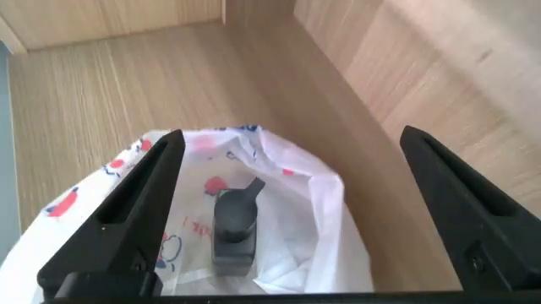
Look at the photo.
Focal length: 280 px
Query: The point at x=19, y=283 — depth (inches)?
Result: The point at x=19, y=283 sits about 7.3 inches away.
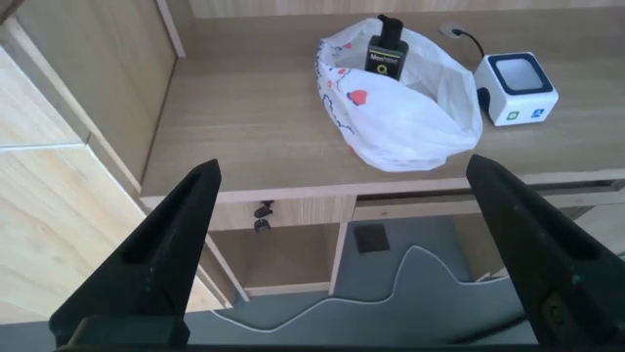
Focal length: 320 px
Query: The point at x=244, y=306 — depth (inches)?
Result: The point at x=244, y=306 sits about 41.3 inches away.
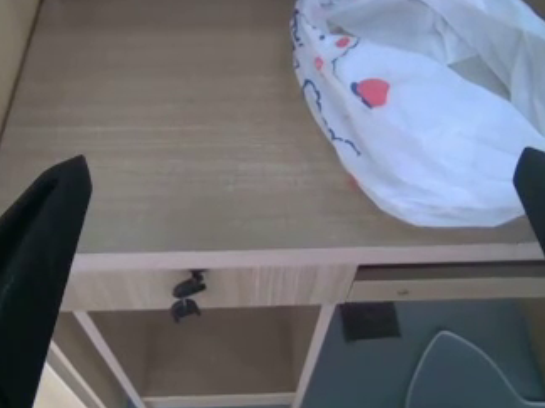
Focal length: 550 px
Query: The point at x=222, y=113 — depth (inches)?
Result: The point at x=222, y=113 sits about 20.5 inches away.
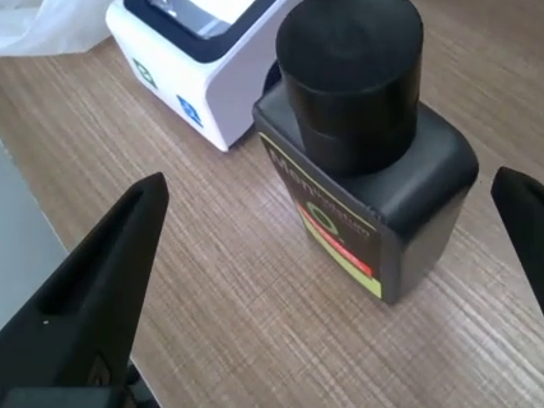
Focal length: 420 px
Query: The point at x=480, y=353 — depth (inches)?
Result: The point at x=480, y=353 sits about 7.0 inches away.
